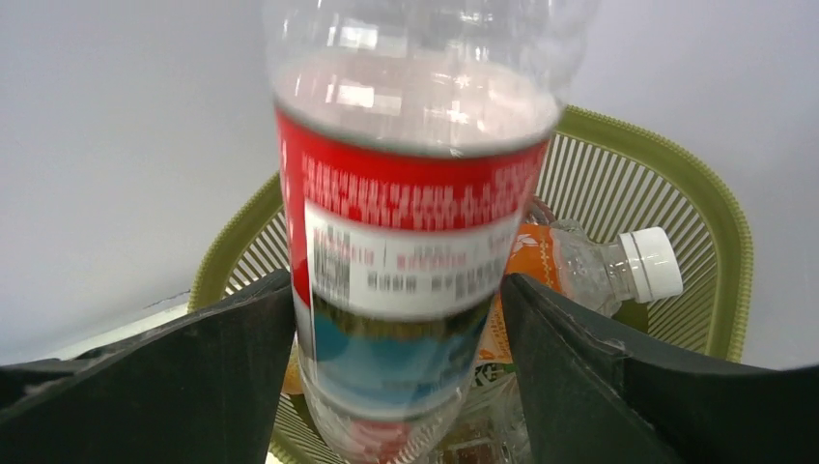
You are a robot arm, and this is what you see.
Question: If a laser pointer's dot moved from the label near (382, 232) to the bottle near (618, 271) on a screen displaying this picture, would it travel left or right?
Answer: right

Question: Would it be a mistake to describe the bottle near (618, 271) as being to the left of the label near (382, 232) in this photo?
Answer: yes

